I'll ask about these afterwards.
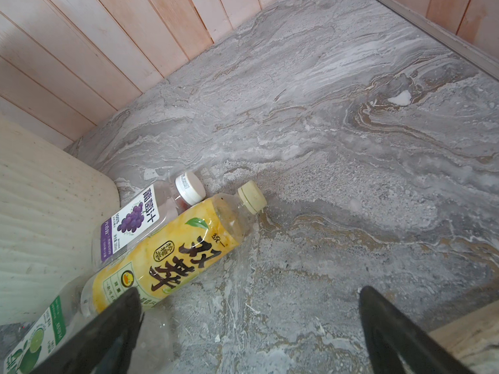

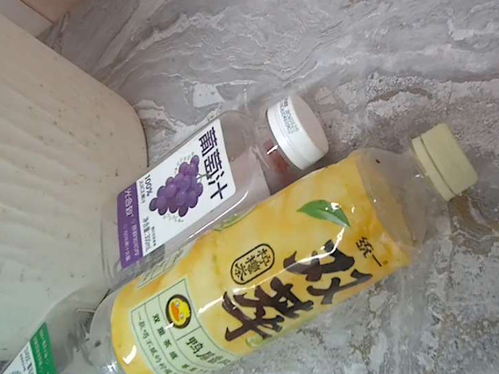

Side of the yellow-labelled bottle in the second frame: right.
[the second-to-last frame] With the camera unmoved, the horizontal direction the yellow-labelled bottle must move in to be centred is right.
